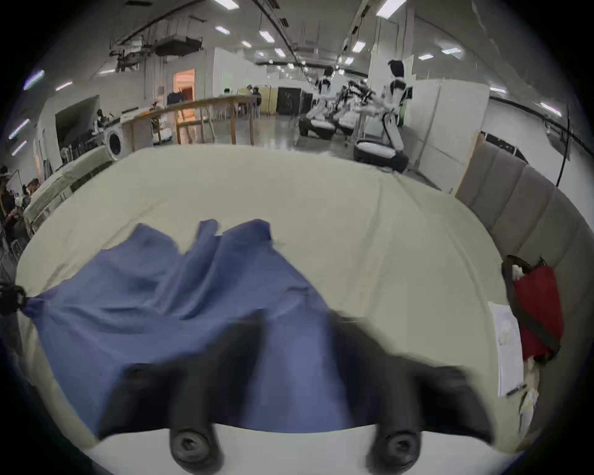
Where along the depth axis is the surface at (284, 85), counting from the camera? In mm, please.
The depth is 5375 mm.
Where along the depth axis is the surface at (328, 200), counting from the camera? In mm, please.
The depth is 412 mm.
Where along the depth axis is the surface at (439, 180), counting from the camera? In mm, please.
The depth is 1886 mm.
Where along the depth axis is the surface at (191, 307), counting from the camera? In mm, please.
The depth is 134 mm.
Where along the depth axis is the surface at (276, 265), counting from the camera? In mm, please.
The depth is 239 mm.
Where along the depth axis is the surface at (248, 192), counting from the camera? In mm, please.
The depth is 402 mm.
